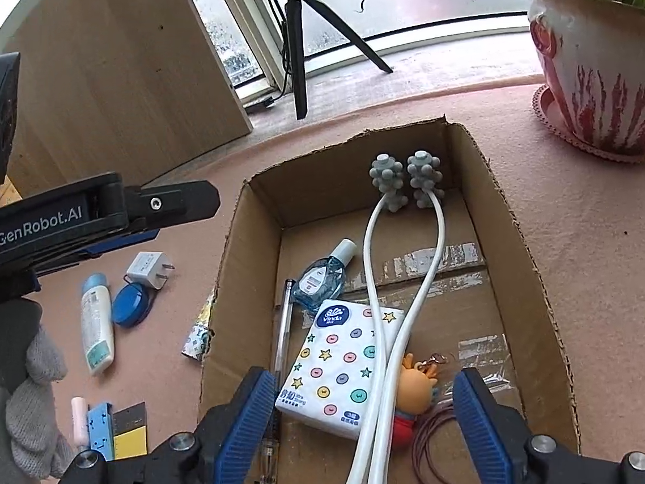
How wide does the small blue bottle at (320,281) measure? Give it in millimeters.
28 millimetres
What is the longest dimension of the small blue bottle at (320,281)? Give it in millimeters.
47 millimetres
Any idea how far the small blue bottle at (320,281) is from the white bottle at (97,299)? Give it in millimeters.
290 millimetres
